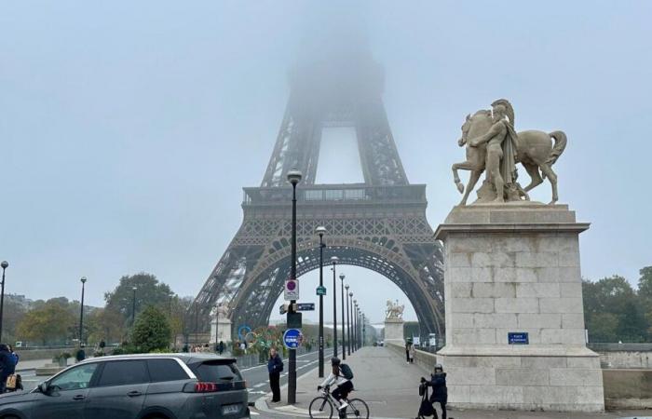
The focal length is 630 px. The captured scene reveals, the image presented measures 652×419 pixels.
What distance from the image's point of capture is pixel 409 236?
6725cm

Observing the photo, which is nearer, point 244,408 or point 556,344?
point 244,408

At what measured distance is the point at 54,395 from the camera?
416 inches

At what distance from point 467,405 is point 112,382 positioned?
336 inches

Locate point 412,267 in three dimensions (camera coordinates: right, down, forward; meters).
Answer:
(8.78, 5.93, 64.00)

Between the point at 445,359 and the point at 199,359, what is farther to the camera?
the point at 445,359

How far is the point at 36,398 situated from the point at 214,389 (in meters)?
3.04

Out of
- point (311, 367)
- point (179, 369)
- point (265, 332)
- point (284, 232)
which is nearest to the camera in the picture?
point (179, 369)

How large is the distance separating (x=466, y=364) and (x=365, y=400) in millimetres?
3904

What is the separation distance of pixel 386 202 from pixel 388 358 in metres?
23.7

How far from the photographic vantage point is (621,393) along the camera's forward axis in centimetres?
1552

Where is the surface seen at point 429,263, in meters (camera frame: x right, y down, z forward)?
(10.68, 5.51, 64.56)

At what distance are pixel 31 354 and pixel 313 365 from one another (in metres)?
24.1

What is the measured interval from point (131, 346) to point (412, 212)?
42.2 m

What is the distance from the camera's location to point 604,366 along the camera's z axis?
3931cm

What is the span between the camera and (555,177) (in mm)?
16703

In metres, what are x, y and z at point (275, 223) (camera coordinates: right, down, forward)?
(-5.59, 1.59, 69.19)

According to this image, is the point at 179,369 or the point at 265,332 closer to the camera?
the point at 179,369

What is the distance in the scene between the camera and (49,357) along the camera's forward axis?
176 feet

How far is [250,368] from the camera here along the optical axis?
39312mm

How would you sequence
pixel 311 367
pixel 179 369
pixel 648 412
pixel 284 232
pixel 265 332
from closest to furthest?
pixel 179 369 → pixel 648 412 → pixel 311 367 → pixel 265 332 → pixel 284 232

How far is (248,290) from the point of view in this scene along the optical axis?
64625 mm

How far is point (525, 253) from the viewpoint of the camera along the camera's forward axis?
15.8 m
